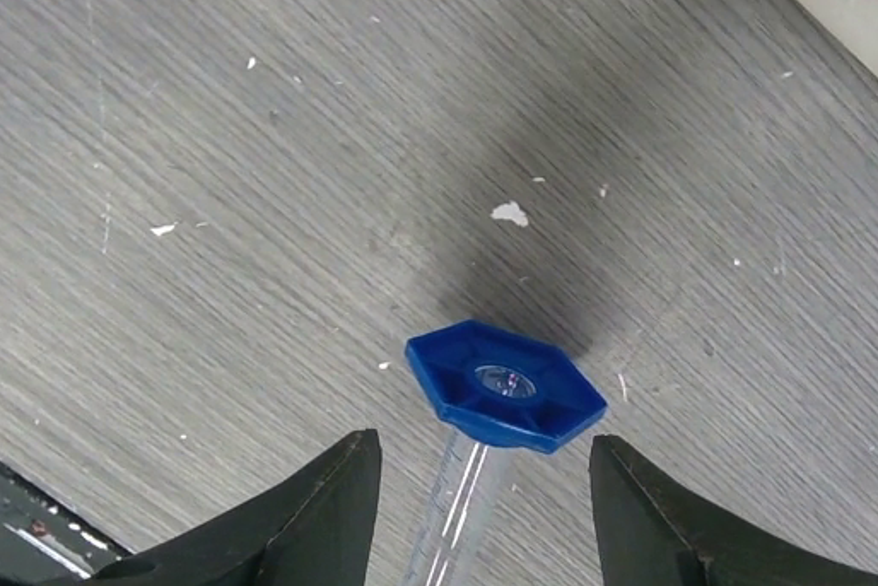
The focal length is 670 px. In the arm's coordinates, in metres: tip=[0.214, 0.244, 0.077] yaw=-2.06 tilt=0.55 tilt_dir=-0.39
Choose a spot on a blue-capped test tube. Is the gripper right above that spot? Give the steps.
Blue-capped test tube: at (508, 386)
Spot straight below the gripper: (490, 409)
Gap right in the image ~ 0.004 m
Gap up in the image ~ 0.000 m
Image right, in the arm's axes = (cos(yaw), sin(yaw)) = (cos(-2.06), sin(-2.06)) = (-0.470, -0.883)
Image up, in the arm's axes = (-sin(yaw), cos(yaw)) = (0.883, -0.470)
Move = gap right * image right + gap up * image up = 0.004 * (-0.470, -0.883) + 0.000 * (0.883, -0.470) = (-0.002, -0.004) m
New position = tip + move = (0.214, 0.244) + (-0.002, -0.004) = (0.212, 0.240) m
Distance to move = sqrt((-0.002)**2 + (-0.004)**2) = 0.004 m
Lined up (within 0.02 m)? 0.004 < 0.02, so yes
